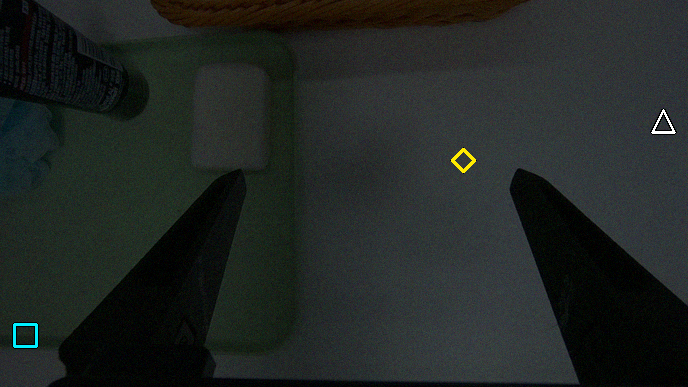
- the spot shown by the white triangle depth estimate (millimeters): 281
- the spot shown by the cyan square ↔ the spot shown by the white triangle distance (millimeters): 565
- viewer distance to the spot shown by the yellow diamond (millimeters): 288
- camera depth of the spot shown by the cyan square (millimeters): 302
